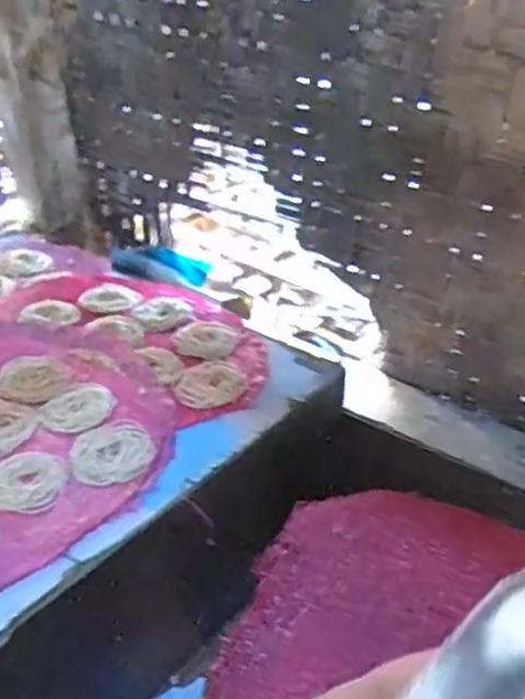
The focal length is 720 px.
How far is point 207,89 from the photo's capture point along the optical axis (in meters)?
1.10

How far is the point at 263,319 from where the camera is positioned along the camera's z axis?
1.19 meters

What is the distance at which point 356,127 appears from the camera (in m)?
0.94

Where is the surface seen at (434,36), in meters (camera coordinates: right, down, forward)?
(0.182, -0.329, 0.812)

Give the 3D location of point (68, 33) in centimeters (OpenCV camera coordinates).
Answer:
(-29.4, -47.5, 115.3)

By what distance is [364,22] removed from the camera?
0.86 m

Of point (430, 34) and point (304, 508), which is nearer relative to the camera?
point (304, 508)

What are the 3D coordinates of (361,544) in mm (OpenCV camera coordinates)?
(86, 170, 616)

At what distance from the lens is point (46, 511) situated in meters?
0.60

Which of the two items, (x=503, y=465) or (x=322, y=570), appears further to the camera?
(x=503, y=465)

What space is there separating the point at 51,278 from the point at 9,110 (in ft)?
1.46

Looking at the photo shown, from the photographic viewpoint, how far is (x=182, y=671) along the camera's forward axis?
0.72m

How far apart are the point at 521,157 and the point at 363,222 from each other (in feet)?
0.78

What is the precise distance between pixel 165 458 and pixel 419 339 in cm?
47.5

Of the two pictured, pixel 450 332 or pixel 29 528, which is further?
pixel 450 332

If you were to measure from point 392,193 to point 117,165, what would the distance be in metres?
0.53

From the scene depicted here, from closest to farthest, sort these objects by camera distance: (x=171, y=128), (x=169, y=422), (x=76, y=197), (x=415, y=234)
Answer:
1. (x=169, y=422)
2. (x=415, y=234)
3. (x=171, y=128)
4. (x=76, y=197)

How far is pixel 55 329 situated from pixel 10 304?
0.368 ft

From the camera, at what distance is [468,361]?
3.180 feet

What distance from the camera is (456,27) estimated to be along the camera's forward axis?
0.80 meters

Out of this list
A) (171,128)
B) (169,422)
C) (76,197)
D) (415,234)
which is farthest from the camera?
(76,197)

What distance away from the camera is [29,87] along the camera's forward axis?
47.08 inches

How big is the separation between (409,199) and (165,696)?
651mm
